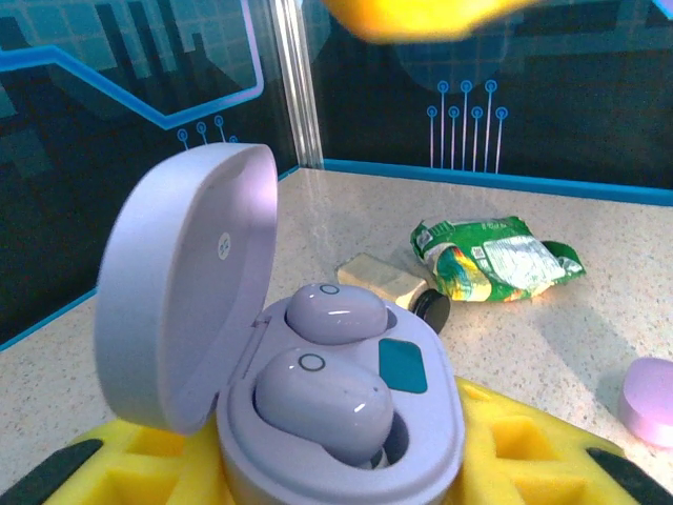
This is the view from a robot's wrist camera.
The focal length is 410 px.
1. Estimate depth: the green wrapper at (x=494, y=258). In cm, please.
40.2 centimeters
2. distance the surface at (x=85, y=45) and the lavender charging case at (x=347, y=443)
In cm, please.
57.5 centimeters
3. depth check: the surface at (x=85, y=45) vs the lavender charging case at (x=347, y=443), which is farther
The surface at (x=85, y=45)
4. Give the depth of the surface at (x=636, y=159) relative to the camera. In cm, please.
55.1 centimeters
